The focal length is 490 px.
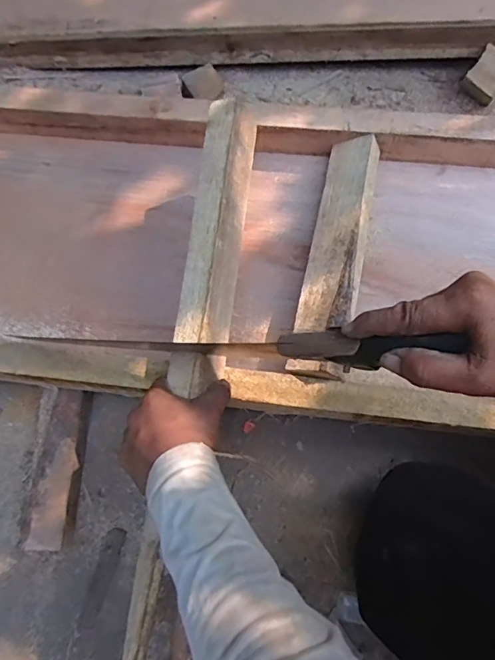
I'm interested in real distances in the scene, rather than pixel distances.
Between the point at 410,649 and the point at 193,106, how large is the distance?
683 mm

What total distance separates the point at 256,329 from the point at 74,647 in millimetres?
428

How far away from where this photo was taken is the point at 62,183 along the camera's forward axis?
702 mm

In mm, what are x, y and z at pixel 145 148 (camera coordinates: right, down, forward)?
(-150, -266, 714)

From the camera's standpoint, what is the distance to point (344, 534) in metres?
0.592

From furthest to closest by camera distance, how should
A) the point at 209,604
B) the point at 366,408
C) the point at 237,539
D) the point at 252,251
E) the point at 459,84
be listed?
1. the point at 459,84
2. the point at 252,251
3. the point at 366,408
4. the point at 237,539
5. the point at 209,604

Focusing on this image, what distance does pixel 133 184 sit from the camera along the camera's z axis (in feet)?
2.301

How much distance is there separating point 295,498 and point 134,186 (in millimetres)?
482

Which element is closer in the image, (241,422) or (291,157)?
(241,422)

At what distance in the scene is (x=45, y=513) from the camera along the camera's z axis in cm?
57.7

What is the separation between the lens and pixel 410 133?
63.9 centimetres

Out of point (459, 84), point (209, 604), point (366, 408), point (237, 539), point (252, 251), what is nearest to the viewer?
point (209, 604)

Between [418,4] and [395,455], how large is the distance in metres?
0.633

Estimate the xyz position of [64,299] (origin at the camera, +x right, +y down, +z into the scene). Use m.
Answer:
(-0.247, -0.042, 0.655)

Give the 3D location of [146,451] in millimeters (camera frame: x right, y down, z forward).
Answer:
(-92, 111, 443)

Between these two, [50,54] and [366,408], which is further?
[50,54]

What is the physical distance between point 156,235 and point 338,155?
0.269m

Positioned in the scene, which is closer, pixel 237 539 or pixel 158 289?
pixel 237 539

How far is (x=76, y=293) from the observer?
65.8 centimetres

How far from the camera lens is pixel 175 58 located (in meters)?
0.786

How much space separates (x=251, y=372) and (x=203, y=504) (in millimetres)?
195

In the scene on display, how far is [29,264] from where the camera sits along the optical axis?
66.5 cm

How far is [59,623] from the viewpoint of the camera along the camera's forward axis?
0.569 meters
